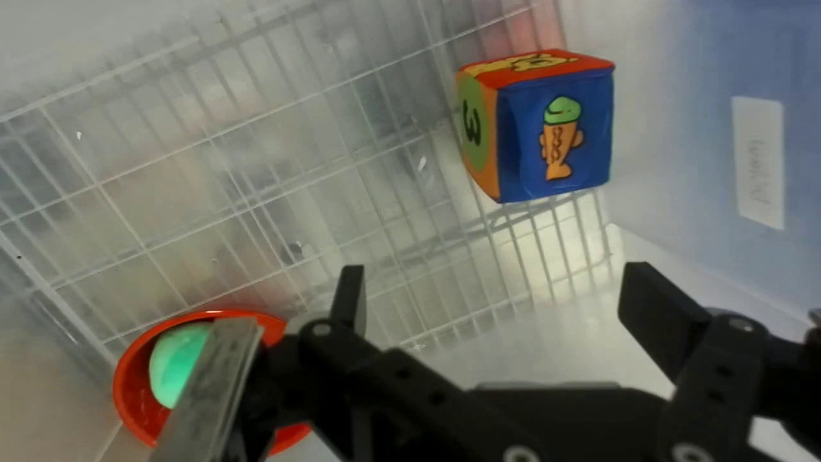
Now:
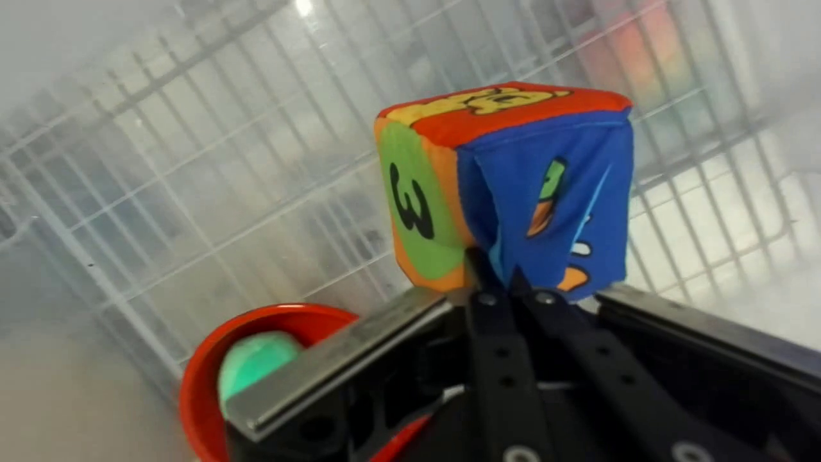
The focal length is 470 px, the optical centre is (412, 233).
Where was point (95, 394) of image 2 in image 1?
[29, 375]
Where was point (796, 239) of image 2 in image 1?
[611, 266]
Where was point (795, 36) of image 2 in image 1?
[628, 126]
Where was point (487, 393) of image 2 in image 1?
on the gripper
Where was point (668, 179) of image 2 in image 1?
[531, 217]
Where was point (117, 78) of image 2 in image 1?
[55, 91]
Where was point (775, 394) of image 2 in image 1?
on the gripper
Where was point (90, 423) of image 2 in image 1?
[28, 402]
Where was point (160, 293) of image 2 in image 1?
[90, 283]
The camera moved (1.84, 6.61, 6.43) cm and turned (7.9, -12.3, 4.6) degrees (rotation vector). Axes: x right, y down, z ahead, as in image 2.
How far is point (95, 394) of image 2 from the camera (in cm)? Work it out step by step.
In image 1: (29, 375)
Lens distortion: small
Corrected for the turn = (29, 375) rotated by (-7.9, 12.3, -4.6) degrees = (173, 449)
Parallax in x = 173 - 95 = 78 px
Pixels from centre = 173 - 412 = -239 px
Depth = (focal length * move right - pixels from centre * move ahead) / parallax = (470 * 1.84 - (-239) * 6.43) / 78 = (864.8 - (-1536.77)) / 78 = 2401.57 / 78 = 30.8 cm
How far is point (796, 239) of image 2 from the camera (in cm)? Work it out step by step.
In image 1: (611, 266)
Lens distortion: small
Corrected for the turn = (611, 266) rotated by (-7.9, 12.3, -4.6) degrees = (755, 318)
Parallax in y = 318 - 239 = 79 px
Pixels from centre = 318 - 233 = 85 px
Depth = (focal length * move down - pixels from centre * move ahead) / parallax = (470 * 6.61 - 85 * 6.43) / 79 = (3106.7 - 546.55) / 79 = 2560.15 / 79 = 32.4 cm
